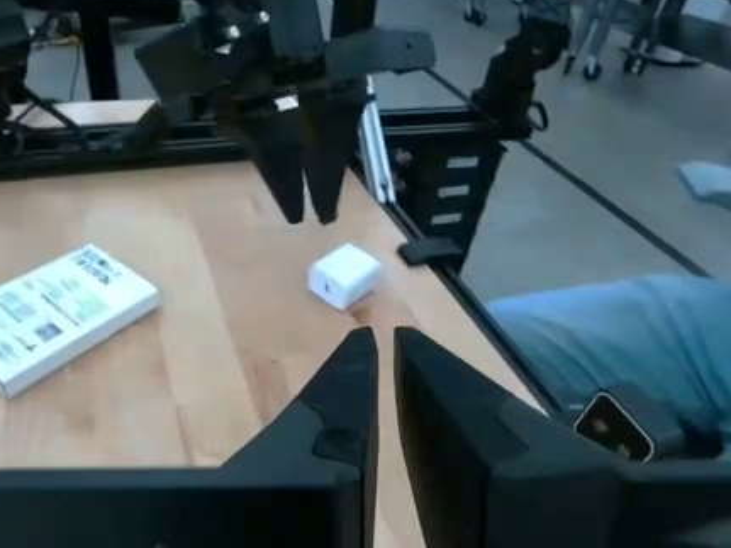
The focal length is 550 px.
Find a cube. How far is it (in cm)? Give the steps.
Location: (346, 277)
Edges: (321, 298), (366, 253)
Size in pixels = sqrt((366 - 321)**2 + (298 - 253)**2) = 64 px
Physical size ~ 5.1 cm
Distance = focal length * physical size / size in pixels = 550 * 5.1 / 64 = 43.8 cm
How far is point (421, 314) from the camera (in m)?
0.422
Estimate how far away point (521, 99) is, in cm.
67.8
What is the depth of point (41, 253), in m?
0.431
